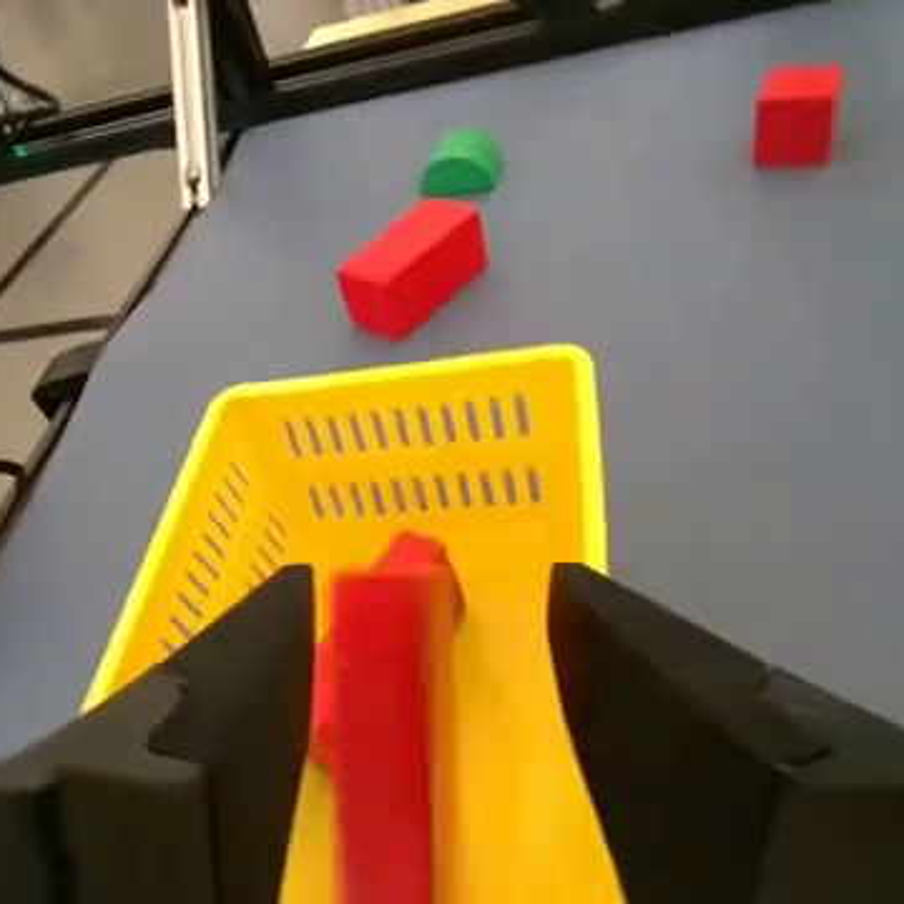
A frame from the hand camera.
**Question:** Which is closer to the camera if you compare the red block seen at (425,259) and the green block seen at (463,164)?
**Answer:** The red block is the nearer one.

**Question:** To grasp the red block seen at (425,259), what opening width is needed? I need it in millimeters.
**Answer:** The red block seen at (425,259): about 39 millimeters.

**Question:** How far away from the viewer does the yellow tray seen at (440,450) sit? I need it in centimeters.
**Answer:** Around 24 centimeters.

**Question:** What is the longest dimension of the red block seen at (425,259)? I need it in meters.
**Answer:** Probably 0.07 meters.

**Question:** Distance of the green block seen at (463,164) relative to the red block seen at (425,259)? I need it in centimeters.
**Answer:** The distance is about 10 centimeters.

